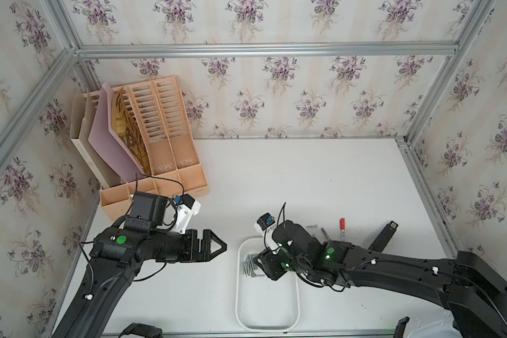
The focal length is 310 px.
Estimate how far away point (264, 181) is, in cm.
110.1
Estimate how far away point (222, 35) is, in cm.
96.4
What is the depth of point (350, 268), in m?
0.558
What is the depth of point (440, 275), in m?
0.465
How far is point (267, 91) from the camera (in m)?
1.122
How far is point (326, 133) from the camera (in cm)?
126.1
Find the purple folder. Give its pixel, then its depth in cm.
(103, 139), 85.6 cm
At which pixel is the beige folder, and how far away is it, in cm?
(81, 123), 84.2 cm
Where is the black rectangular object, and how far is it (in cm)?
(380, 242), 94.7 cm
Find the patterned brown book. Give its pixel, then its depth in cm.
(126, 126), 99.4 cm
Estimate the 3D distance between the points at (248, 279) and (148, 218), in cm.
42.3
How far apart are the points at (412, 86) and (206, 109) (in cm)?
75.7
